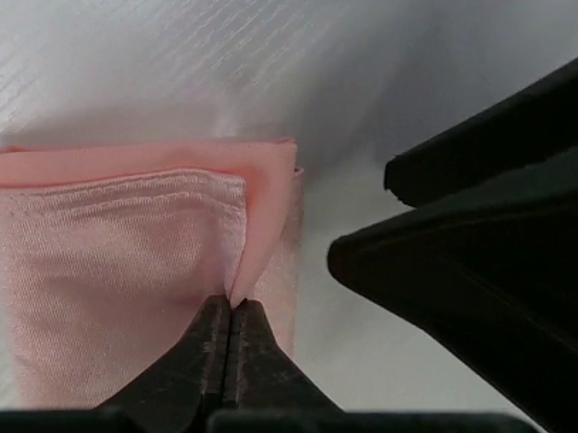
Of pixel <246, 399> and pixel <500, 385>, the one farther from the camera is pixel <500, 385>.
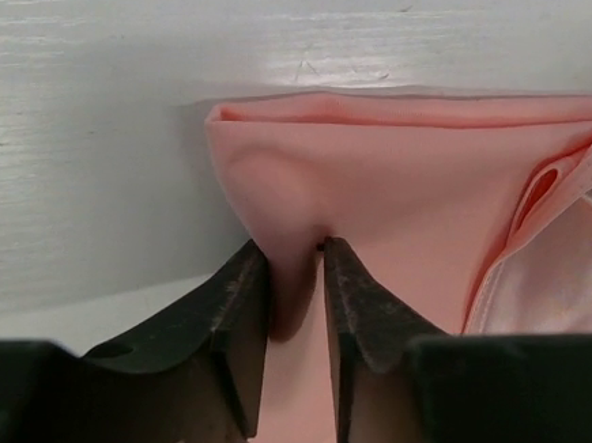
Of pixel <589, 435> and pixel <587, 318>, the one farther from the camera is pixel <587, 318>.
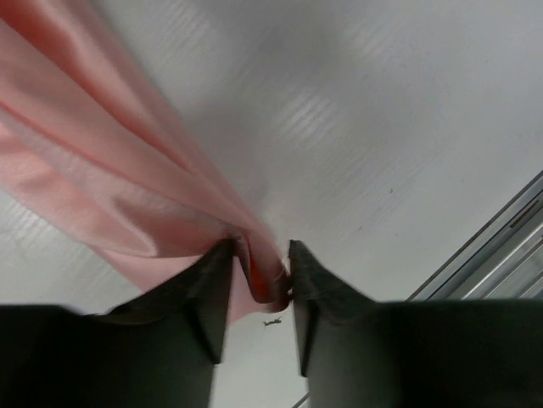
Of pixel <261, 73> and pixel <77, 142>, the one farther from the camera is pixel <261, 73>.
